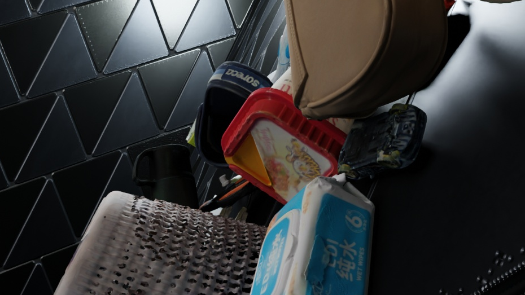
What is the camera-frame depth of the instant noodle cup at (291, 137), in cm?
52.7
